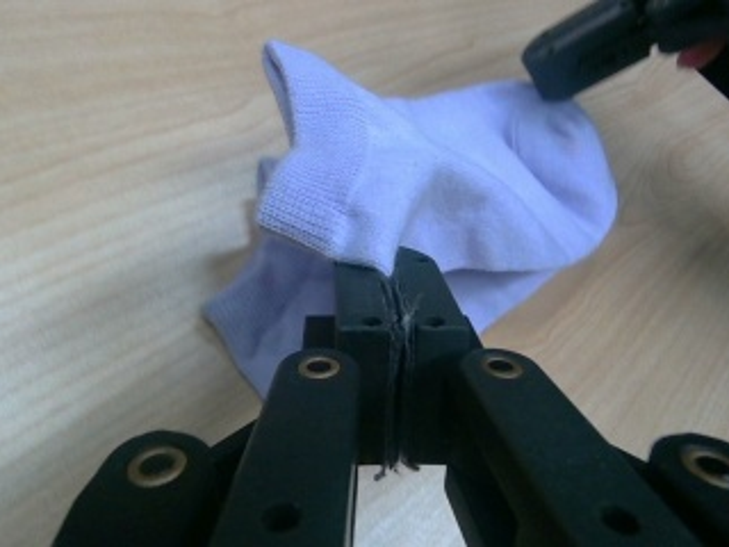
Between the point at 627,121 and the point at 142,399, the lens is nearest to the point at 142,399.
The depth of the point at 559,96 is 0.200 m.
The depth of the point at 677,131 is 0.332 m.
Comparing the point at 677,313 with the point at 593,60, the nearer to the camera is the point at 593,60.
The point at 74,108 has a depth from the camera of 0.159 m.
